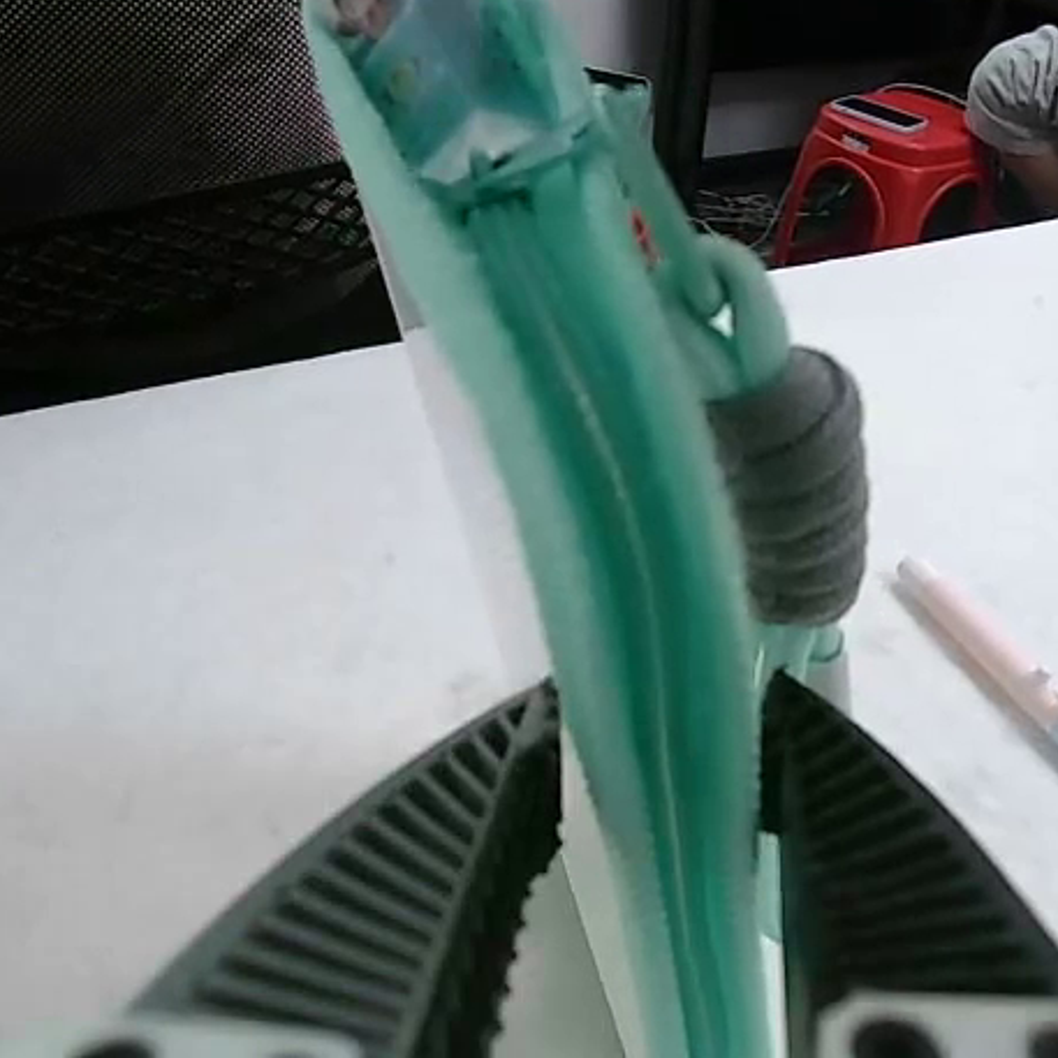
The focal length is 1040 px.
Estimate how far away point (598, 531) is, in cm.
11.1
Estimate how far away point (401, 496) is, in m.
0.411
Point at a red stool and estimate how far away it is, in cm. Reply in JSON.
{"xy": [904, 142], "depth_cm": 190.3}
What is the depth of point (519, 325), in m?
0.105
